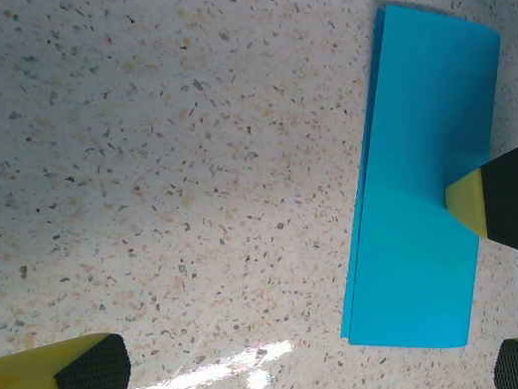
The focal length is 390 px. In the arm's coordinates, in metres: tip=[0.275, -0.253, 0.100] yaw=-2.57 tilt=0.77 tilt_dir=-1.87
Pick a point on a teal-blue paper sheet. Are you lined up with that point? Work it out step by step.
Teal-blue paper sheet: pixel (435, 63)
Spot straight below the gripper: (188, 290)
Error right in the picture ≈ 0.140 m
Error up in the picture ≈ 0.122 m
Picture right, in the arm's axes = (cos(yaw), sin(yaw)) = (cos(-2.57), sin(-2.57)) = (-0.841, -0.541)
Picture up, in the arm's axes = (-sin(yaw), cos(yaw)) = (0.541, -0.841)
Move = error right × picture right + error up × picture up = 0.140 × (-0.841, -0.541) + 0.122 × (0.541, -0.841) = (-0.052, -0.178) m
New position = tip + move = (0.275, -0.253) + (-0.052, -0.178) = (0.223, -0.431) m
Length of the move = √((-0.052)² + (-0.178)²) = 0.185 m
Lined up (within 0.02 m)? 0.185 ≥ 0.02, so no
